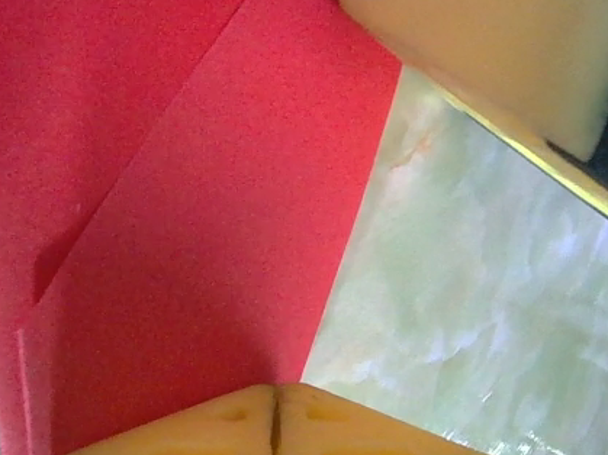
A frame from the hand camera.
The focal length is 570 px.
Required end-effector translation to the red sheet at (170, 100)?
Answer:
Left by 1.3 centimetres, then up by 4.9 centimetres, then back by 0.4 centimetres.
